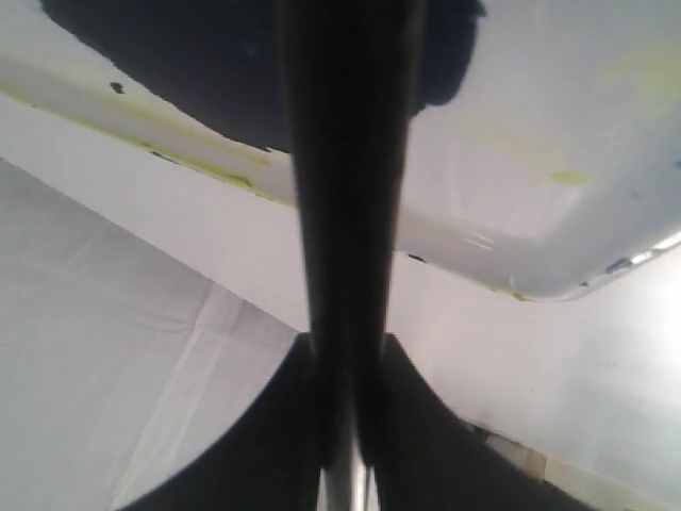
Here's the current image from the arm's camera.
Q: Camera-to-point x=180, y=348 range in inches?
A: 26
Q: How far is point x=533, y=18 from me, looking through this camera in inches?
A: 3
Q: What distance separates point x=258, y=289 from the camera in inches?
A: 21
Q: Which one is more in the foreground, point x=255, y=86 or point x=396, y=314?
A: point x=255, y=86
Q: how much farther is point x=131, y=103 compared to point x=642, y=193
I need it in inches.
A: 3
